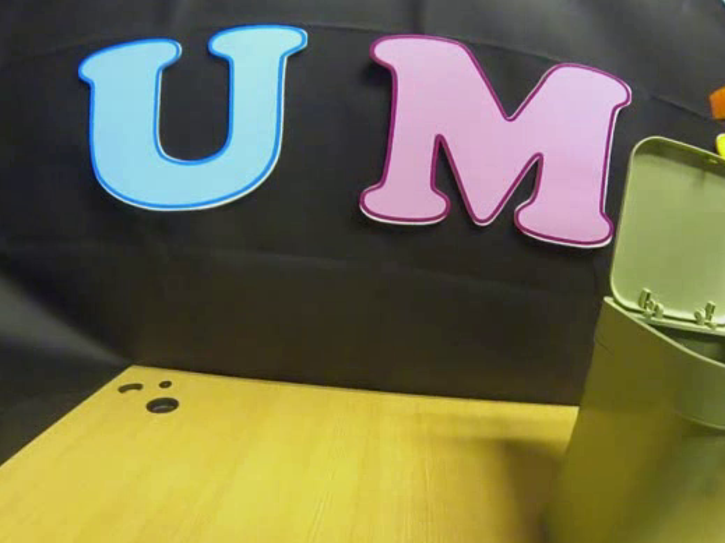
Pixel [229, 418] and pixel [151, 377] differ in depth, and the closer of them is pixel [229, 418].
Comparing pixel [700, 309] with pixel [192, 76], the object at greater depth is pixel [192, 76].
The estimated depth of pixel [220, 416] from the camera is 60.8 cm.
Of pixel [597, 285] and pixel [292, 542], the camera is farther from pixel [597, 285].
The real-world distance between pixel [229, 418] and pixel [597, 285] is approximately 58.6 cm.
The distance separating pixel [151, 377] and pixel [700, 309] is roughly 84.1 cm.
